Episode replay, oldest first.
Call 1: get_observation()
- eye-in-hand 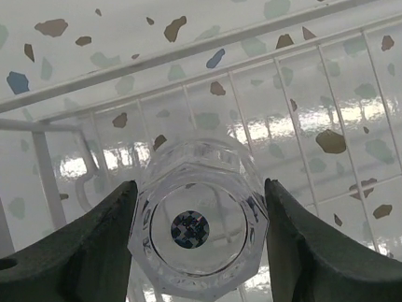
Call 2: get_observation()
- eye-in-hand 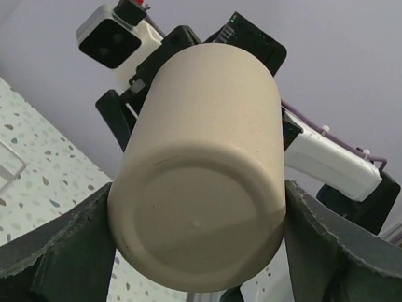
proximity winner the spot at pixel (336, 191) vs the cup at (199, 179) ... cup at (199, 179)
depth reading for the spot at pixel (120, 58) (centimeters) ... 32
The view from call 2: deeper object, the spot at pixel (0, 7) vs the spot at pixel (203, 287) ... spot at pixel (0, 7)
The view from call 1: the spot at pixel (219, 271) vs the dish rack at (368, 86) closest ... spot at pixel (219, 271)
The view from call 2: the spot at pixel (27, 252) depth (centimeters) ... 8
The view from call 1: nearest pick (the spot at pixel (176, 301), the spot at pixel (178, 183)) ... spot at pixel (178, 183)
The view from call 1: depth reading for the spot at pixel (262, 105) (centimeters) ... 24
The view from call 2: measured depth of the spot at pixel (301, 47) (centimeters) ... 80
